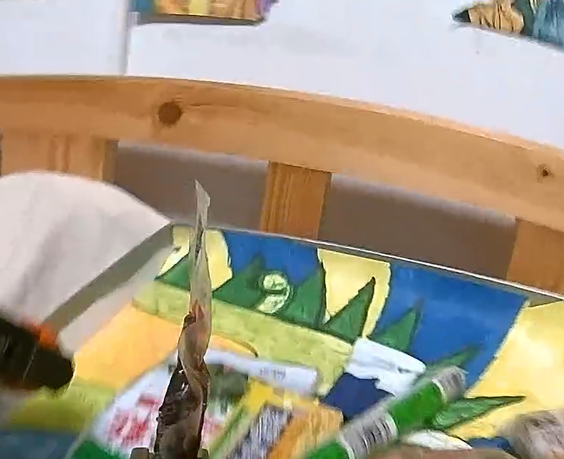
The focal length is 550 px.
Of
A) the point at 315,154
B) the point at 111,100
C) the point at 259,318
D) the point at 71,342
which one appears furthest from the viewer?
the point at 111,100

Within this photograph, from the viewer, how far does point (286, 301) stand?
1.244 ft

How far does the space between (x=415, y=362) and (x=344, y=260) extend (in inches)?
3.95

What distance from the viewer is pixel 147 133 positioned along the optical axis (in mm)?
429

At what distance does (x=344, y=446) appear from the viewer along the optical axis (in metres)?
0.225

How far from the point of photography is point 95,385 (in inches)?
11.93

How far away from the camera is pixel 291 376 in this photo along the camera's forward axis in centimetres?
30.9

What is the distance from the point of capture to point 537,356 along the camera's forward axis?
1.062ft

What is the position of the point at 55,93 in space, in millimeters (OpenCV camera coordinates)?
(-190, -124, 446)

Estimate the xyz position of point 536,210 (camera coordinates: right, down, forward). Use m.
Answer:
(0.179, -0.020, 0.360)

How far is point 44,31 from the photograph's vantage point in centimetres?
51.0

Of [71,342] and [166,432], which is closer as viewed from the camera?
[166,432]

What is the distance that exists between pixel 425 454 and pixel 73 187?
1.118ft

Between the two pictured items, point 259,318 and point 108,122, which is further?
point 108,122

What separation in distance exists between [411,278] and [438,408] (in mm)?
114

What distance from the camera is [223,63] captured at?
473 millimetres

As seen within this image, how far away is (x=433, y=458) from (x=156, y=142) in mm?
316

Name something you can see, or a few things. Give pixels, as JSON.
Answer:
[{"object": "clear snack wrapper", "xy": [191, 353]}]
